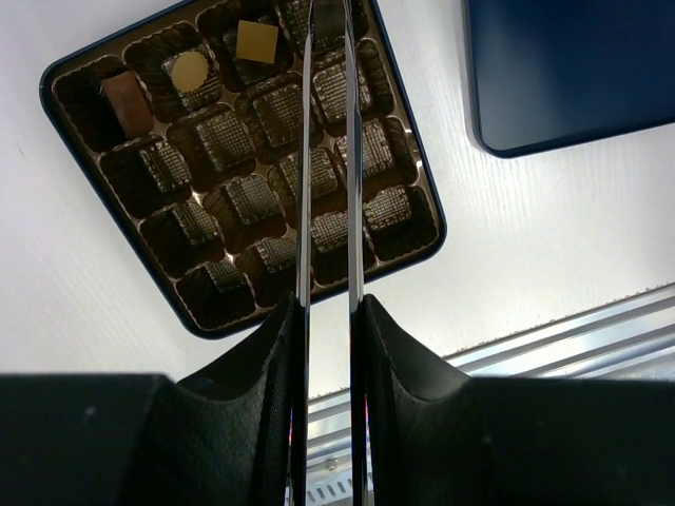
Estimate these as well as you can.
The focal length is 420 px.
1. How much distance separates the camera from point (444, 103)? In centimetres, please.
approximately 28 cm
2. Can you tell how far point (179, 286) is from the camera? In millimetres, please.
approximately 268 mm
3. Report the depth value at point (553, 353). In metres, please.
approximately 0.37 m
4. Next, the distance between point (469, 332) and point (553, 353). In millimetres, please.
approximately 85 mm
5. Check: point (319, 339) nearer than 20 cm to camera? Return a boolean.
false
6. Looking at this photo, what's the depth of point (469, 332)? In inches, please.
approximately 14 in
